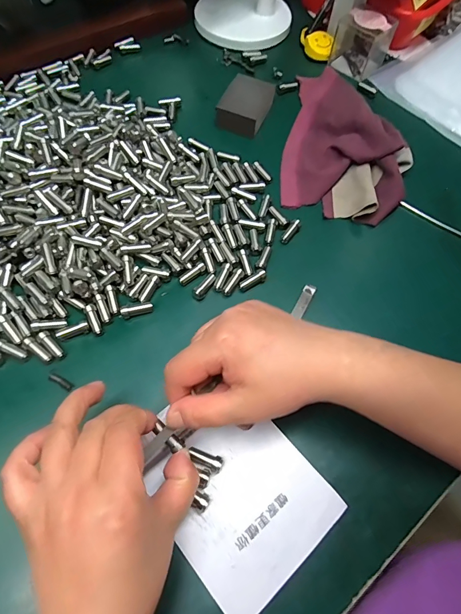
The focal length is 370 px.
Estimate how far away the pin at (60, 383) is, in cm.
29.4
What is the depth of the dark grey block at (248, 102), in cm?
43.6
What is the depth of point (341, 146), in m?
0.39
